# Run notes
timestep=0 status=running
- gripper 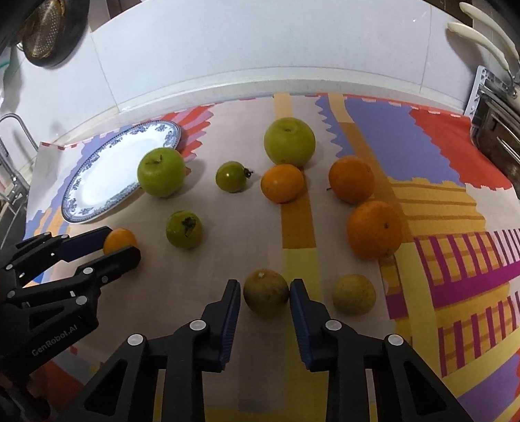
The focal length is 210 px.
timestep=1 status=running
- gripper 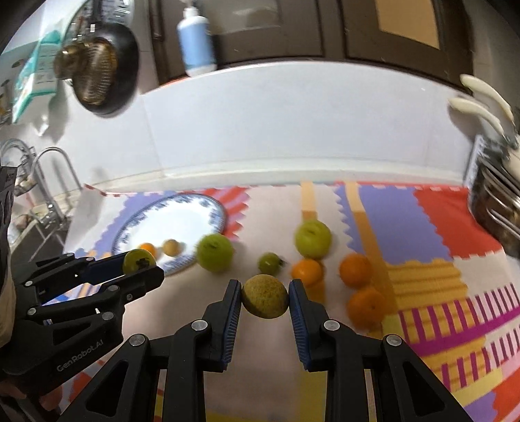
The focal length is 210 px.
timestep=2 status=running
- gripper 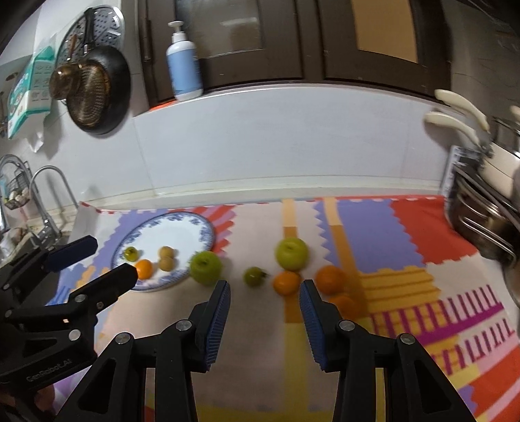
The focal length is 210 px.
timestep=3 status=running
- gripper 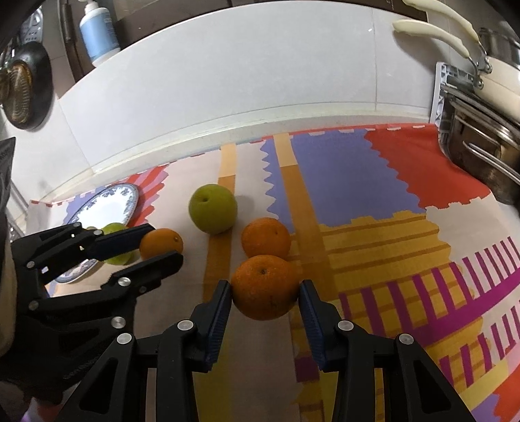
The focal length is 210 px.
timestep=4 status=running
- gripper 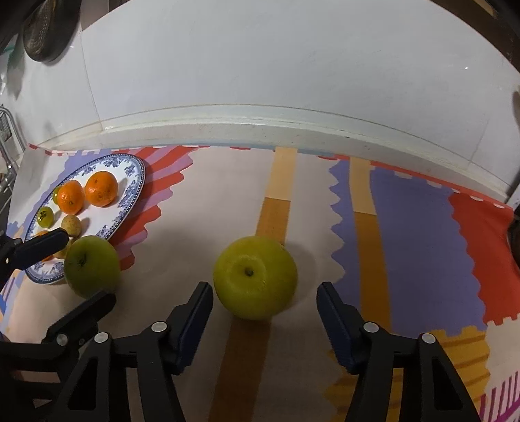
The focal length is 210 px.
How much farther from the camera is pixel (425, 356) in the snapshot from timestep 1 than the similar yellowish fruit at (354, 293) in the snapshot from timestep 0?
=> 21 mm
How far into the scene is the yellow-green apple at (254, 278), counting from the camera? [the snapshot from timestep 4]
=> Approximately 102 mm
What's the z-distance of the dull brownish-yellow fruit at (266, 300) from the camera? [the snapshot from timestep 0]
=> Approximately 106 mm
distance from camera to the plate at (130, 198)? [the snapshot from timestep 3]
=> Approximately 295 mm
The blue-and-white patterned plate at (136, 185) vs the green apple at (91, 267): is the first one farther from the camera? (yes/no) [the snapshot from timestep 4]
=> Yes
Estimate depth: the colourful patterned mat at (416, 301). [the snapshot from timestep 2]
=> Approximately 217 mm
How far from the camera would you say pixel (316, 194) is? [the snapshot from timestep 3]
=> Approximately 236 mm
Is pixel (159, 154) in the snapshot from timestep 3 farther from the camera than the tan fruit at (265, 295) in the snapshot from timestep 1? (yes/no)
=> Yes
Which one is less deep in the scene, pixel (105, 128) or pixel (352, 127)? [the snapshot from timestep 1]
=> Pixel (352, 127)
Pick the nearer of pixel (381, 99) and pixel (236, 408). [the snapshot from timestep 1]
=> Pixel (236, 408)
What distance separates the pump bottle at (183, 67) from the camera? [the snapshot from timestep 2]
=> Approximately 324 mm
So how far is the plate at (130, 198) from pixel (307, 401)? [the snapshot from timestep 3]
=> Approximately 345 mm
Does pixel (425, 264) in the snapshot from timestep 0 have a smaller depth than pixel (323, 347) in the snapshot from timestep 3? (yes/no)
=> No
